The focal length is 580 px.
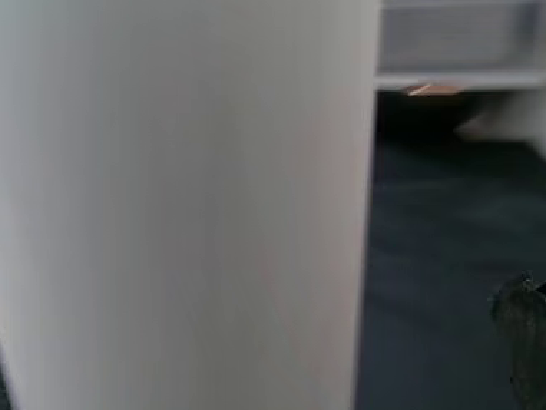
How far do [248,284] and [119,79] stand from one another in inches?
0.78

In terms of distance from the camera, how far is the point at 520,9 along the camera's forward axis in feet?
2.560

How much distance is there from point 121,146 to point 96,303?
0.015 meters

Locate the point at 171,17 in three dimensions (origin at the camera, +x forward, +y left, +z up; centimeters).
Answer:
(4.0, 0.7, 1.3)

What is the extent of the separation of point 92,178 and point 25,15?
1.2 cm

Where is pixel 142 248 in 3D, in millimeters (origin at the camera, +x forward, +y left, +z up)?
(46, 10, -4)

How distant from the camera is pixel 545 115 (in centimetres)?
80.8

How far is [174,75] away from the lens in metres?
0.042

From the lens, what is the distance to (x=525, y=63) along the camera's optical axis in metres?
0.806

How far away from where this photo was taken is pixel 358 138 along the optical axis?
0.180 ft

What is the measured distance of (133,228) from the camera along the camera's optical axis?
0.150 feet

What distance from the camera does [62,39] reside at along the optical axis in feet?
0.134

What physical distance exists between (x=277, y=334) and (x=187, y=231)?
0.047ft

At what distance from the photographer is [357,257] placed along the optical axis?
5.9 cm

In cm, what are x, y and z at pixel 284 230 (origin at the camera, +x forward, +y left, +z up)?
(4.9, -0.1, -0.2)

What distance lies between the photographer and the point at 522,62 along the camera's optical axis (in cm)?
80.6

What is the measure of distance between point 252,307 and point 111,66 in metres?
0.023
